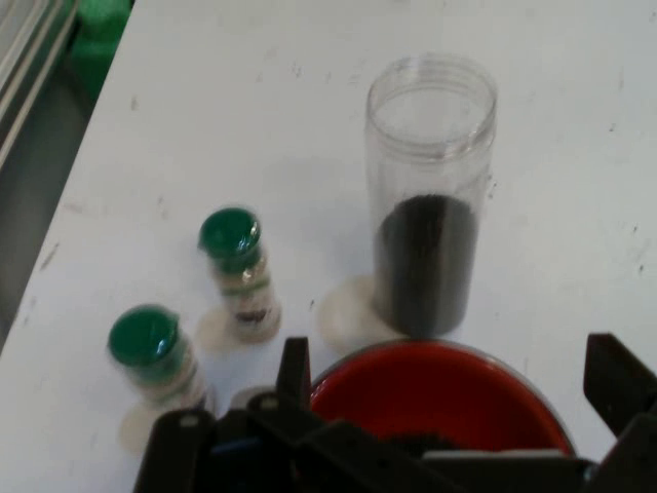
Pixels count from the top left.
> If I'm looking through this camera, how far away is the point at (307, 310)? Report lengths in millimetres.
451 mm
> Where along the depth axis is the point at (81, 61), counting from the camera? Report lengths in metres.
0.851 m
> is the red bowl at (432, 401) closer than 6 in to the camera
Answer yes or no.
no
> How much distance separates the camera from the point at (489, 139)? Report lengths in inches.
11.7 in
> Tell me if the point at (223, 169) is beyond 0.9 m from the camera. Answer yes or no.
no
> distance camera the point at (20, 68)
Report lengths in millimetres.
713 mm
